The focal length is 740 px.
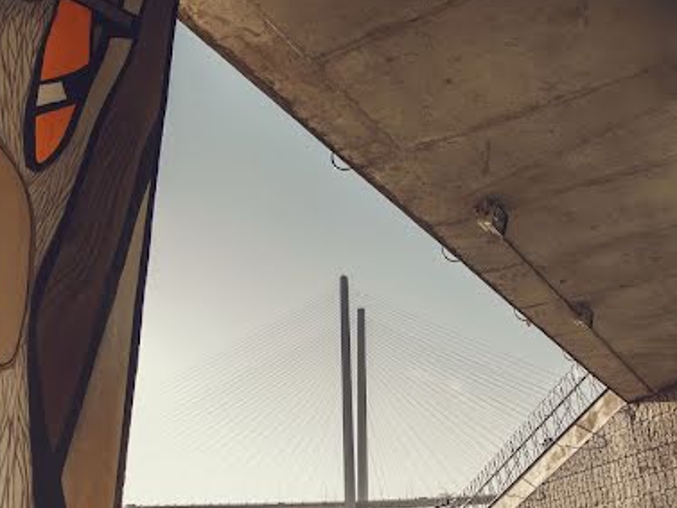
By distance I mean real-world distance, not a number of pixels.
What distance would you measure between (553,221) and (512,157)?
1.09 m

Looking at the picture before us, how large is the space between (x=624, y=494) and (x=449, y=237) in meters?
6.48

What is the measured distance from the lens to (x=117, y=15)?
3.18m

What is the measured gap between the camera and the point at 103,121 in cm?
304

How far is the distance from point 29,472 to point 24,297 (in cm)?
59

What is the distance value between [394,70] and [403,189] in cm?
133

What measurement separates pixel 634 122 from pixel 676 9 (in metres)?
1.01

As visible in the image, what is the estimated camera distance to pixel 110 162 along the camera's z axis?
303 cm

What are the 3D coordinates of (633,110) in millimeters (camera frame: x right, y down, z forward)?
(1899, -931, 4746)

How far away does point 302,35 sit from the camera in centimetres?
406

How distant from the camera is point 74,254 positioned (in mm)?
2812

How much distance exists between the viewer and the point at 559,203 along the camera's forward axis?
5749mm

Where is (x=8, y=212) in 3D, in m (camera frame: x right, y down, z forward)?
(-1.15, -0.15, 2.61)

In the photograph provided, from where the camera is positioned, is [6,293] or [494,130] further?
[494,130]

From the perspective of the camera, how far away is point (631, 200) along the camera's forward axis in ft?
18.8

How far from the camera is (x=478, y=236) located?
617 cm

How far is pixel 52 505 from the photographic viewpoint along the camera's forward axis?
8.42ft

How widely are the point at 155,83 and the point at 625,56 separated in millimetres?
2710

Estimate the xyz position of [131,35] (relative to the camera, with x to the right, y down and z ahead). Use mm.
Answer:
(-891, -951, 3216)
